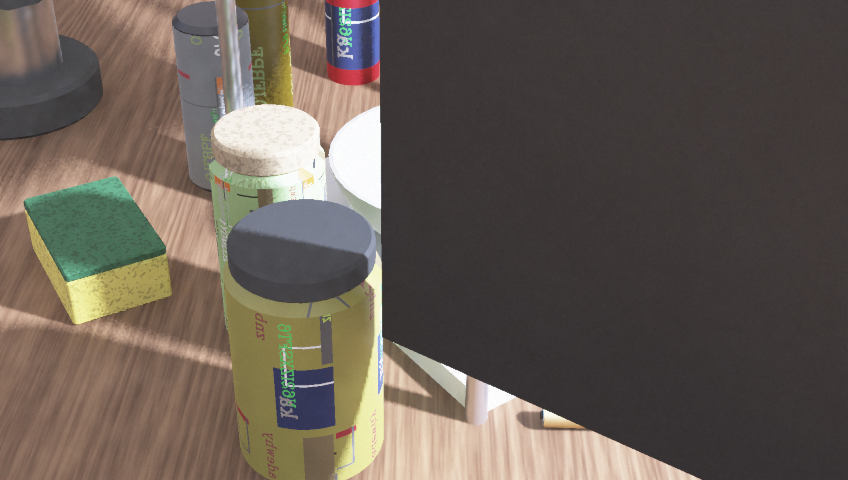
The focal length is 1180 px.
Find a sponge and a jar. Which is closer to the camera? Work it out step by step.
Sponge: pixel (98, 249), depth: about 74.9 cm
Jar: pixel (306, 339), depth: about 57.2 cm
Depths: 57.2 < 74.9
Answer: jar
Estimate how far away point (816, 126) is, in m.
0.405
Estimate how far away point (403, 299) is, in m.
0.567
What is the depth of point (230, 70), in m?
0.799
